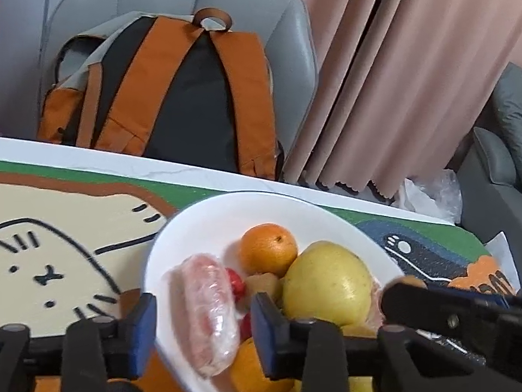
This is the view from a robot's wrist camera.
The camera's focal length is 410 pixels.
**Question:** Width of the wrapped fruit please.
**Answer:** 29 millimeters.

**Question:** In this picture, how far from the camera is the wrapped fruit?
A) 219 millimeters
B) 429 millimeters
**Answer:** A) 219 millimeters

